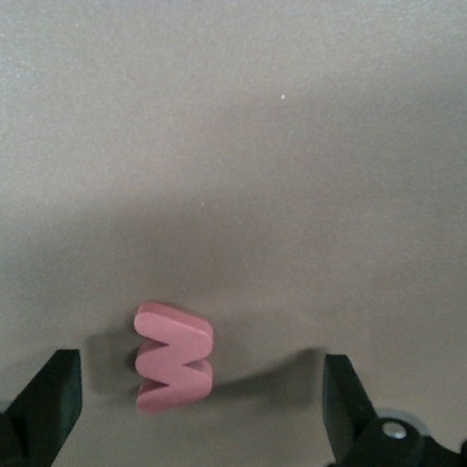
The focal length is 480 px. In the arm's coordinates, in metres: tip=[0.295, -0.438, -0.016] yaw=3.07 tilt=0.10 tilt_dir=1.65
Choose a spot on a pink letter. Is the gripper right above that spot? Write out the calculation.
Pink letter: at (172, 356)
Going straight down, the gripper lands at: (202, 382)
Offset right in the image ≈ -0.008 m
Offset up in the image ≈ 0.016 m
Image right, in the arm's axes = (cos(yaw), sin(yaw)) = (cos(3.07), sin(3.07)) = (-0.997, 0.072)
Image up, in the arm's axes = (-sin(yaw), cos(yaw)) = (-0.072, -0.997)
Move = offset right × image right + offset up × image up = -0.008 × (-0.997, 0.072) + 0.016 × (-0.072, -0.997) = (0.007, -0.017) m
New position = tip + move = (0.295, -0.438) + (0.007, -0.017) = (0.302, -0.455) m
Length of the move = √(0.007² + (-0.017)²) = 0.018 m
Lined up (within 0.02 m)? 0.018 < 0.02, so yes
